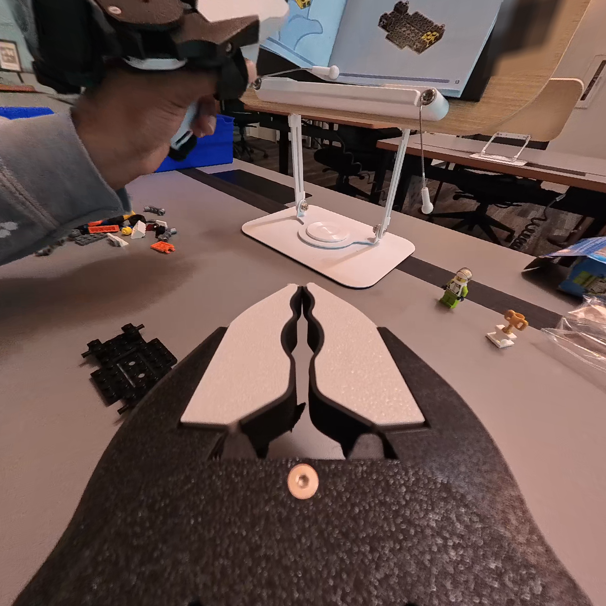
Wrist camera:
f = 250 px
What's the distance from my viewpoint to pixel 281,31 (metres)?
Around 0.238 m.
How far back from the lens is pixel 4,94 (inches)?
Approximately 39.9 in.
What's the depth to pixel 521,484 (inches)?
Close to 5.9 in.
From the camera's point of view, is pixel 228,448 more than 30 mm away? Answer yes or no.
Yes.
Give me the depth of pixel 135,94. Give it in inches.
It's 7.1 in away.
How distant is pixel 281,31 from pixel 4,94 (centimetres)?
Close to 151.7 cm.
